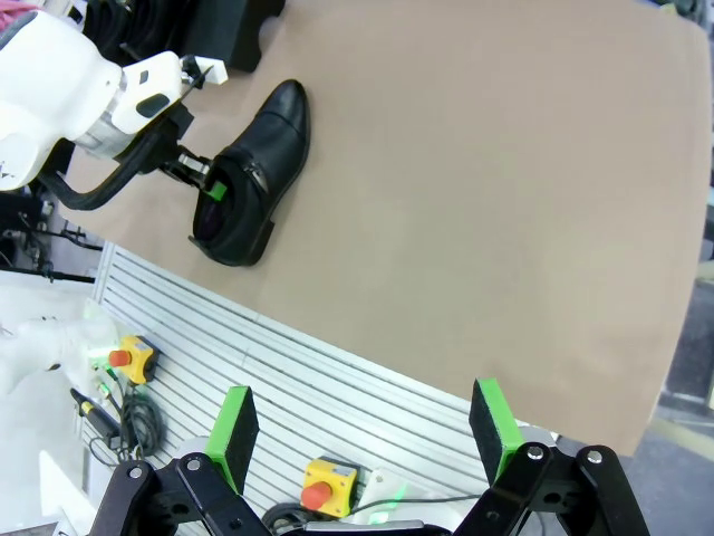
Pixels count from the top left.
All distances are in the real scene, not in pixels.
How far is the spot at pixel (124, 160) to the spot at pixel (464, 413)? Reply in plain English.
21.5 inches
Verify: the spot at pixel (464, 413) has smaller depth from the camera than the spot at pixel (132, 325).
Yes.
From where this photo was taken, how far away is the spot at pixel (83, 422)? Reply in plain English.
Maybe 34.5 inches.
